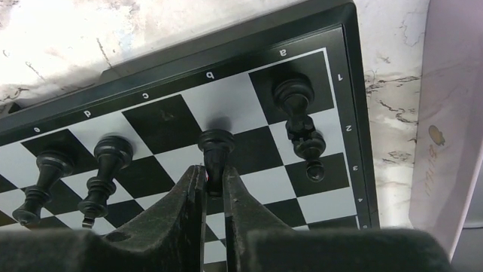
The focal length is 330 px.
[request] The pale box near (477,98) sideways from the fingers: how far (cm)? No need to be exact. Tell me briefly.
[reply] 9 centimeters to the right, more or less.
